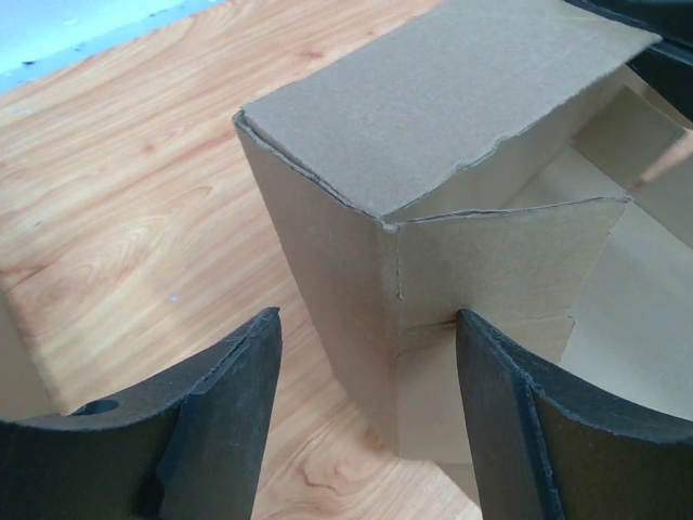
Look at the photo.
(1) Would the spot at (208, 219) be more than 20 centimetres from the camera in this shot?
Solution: yes
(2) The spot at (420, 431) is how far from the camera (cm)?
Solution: 21 centimetres
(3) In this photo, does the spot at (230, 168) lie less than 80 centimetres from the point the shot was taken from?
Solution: yes
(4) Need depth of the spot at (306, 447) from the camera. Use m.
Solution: 0.26 metres
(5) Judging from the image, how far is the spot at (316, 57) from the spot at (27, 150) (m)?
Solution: 0.22 metres
